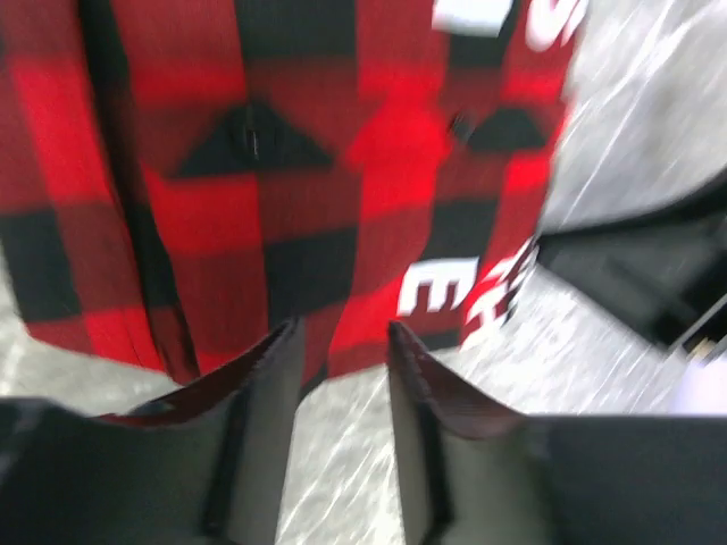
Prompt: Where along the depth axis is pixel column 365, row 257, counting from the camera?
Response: 17.6 cm

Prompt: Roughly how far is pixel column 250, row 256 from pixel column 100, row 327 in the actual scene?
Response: 5.9 cm

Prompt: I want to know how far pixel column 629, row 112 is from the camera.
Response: 30.4 cm

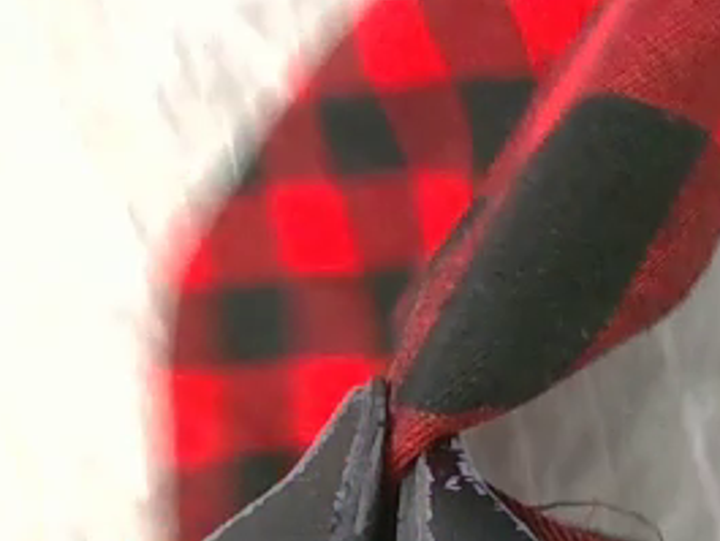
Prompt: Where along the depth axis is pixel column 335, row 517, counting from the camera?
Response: 9.7 cm

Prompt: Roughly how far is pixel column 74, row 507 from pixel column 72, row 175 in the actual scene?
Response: 16.4 cm

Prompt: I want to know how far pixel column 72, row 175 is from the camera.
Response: 54.5 cm

